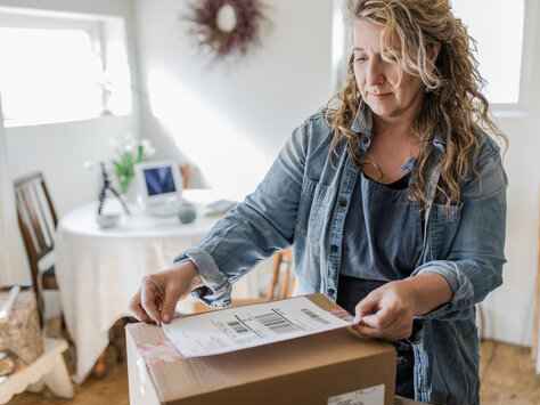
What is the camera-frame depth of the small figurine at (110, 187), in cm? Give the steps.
Opposite edges: (101, 161), (101, 215)
Real size across the view ≈ 24.2 cm
Size in the image = 215 - 161 = 54 px
Focal length ≈ 580 px
Distance from the camera = focal length * real size / size in the image = 580 * 24.2 / 54 = 259.9 cm
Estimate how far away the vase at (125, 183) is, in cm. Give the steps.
Opposite edges: (125, 175), (125, 193)
Real size across the view ≈ 9.0 cm
Size in the image = 193 - 175 = 18 px
Distance from the camera = focal length * real size / size in the image = 580 * 9.0 / 18 = 290.0 cm
